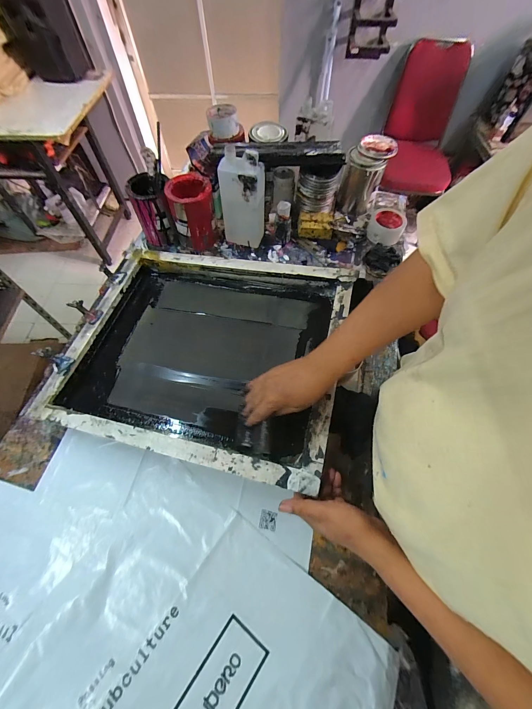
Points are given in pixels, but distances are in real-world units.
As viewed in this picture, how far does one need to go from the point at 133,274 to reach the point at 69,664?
0.710 metres

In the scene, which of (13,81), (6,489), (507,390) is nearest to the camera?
(507,390)

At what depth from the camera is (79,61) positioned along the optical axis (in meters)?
1.439

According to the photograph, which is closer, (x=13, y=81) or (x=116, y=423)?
(x=116, y=423)

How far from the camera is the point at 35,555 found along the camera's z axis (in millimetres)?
468

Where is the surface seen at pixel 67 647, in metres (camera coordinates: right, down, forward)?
(-0.288, 0.425, 0.405)

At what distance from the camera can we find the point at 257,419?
44.1cm

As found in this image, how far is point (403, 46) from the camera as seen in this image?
4.961ft

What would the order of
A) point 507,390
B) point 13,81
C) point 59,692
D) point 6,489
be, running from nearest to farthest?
point 507,390 < point 59,692 < point 6,489 < point 13,81

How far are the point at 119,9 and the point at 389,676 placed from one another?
8.758ft

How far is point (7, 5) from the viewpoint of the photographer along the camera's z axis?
1.207m

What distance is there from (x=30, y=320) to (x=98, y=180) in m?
1.013

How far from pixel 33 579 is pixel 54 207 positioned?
1.987m

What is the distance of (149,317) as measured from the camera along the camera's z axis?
2.163ft

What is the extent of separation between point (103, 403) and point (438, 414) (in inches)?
22.58

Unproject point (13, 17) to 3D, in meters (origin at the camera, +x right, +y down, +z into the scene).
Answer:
(-1.119, -1.493, 1.236)

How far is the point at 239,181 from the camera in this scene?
617 millimetres

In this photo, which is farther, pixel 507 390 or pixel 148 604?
pixel 148 604

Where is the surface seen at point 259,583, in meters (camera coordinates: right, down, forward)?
(-0.010, 0.368, 0.448)

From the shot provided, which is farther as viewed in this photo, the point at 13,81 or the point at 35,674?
the point at 13,81

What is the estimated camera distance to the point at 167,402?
1.818 feet

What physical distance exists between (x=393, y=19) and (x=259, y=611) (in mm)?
2352

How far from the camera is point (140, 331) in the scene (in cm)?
64.6
